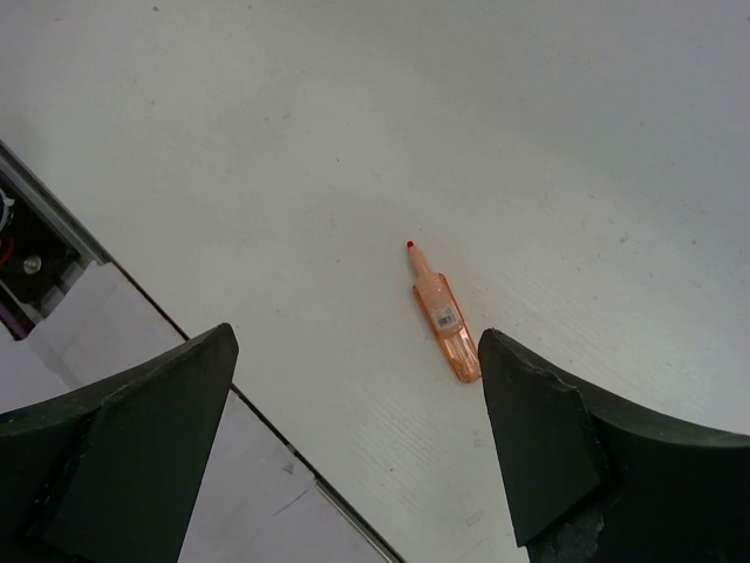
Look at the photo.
Can you tell me the distance from the gripper's fingers to the metal rail located at [65, 221]?
Answer:
approx 43.2 cm
Fingertips: closer than 10 cm to the orange marker located at [447, 317]? Yes or no?
Answer:
no
